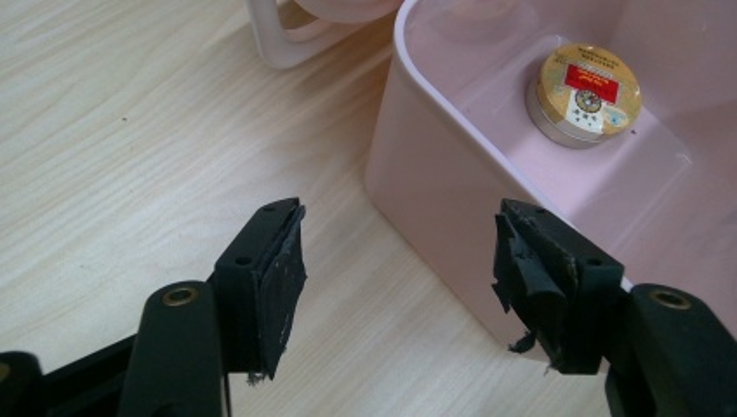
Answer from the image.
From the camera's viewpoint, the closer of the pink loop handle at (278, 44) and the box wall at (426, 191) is the box wall.
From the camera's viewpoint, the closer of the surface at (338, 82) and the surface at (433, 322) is the surface at (433, 322).
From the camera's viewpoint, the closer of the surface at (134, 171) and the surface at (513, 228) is the surface at (513, 228).
